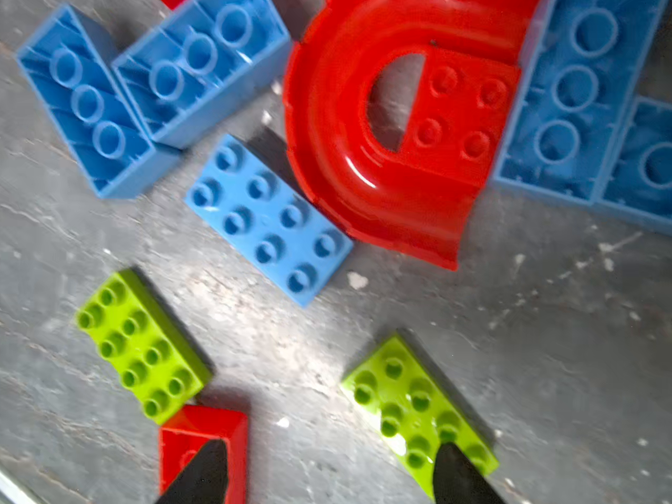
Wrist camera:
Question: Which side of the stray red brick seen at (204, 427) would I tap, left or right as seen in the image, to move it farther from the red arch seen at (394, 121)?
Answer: Right.

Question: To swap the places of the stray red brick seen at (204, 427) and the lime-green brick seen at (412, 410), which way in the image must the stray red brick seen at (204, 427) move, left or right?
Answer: Right.

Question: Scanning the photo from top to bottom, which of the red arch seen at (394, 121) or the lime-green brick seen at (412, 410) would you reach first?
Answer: The red arch.

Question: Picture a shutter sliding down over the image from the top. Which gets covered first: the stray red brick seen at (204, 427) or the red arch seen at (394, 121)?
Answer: The red arch.

